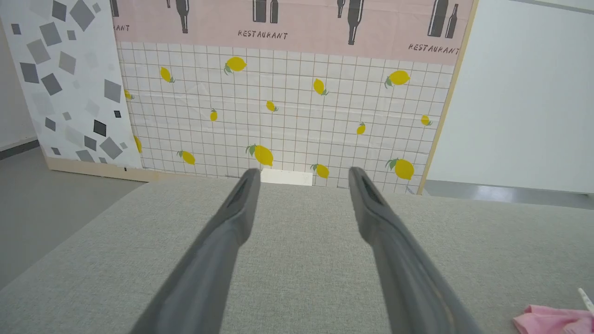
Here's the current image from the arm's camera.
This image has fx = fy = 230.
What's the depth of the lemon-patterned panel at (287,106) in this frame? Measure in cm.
The lemon-patterned panel at (287,106) sits about 86.3 centimeters away.

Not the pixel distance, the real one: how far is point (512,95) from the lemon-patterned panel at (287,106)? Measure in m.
They're about 0.964 meters apart.

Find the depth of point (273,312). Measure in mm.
215 millimeters.

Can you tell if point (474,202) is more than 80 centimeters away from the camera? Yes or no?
No.

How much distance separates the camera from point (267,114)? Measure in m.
The camera is 0.882 meters from point (267,114).

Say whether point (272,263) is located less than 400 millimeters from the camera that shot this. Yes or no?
Yes.

